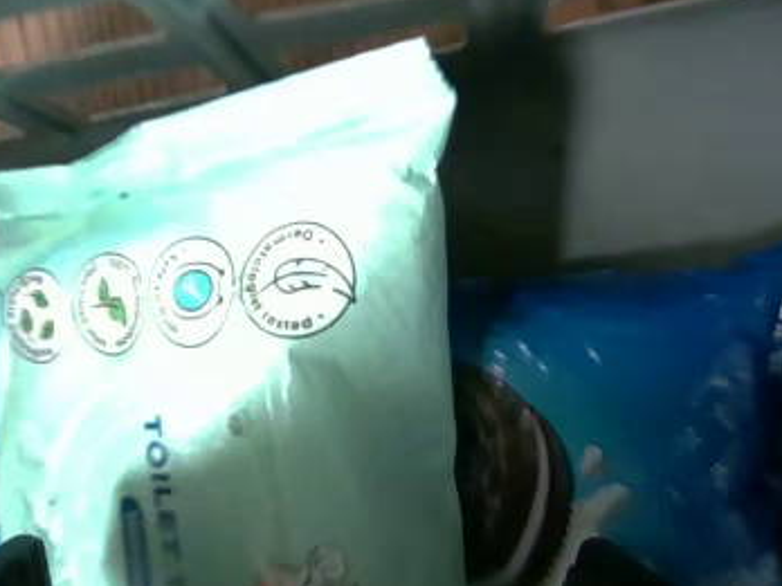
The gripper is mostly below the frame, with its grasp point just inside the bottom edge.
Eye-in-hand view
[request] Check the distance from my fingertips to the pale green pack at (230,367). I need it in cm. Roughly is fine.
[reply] 3 cm, roughly.
